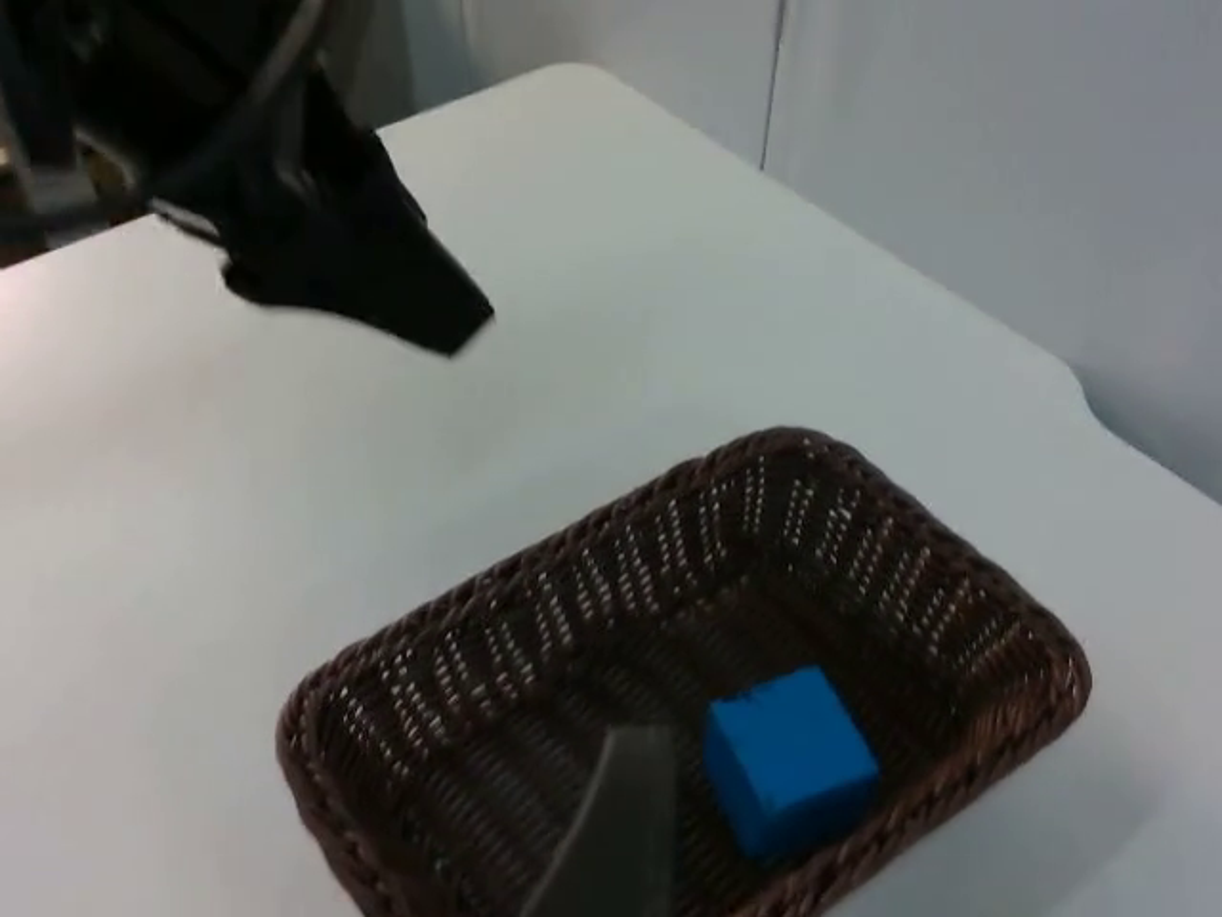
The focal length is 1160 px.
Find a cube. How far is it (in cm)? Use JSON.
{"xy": [789, 755], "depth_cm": 45.1}
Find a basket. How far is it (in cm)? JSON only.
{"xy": [384, 667], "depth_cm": 47.9}
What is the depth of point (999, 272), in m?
0.714
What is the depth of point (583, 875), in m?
0.084
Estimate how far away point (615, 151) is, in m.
0.861
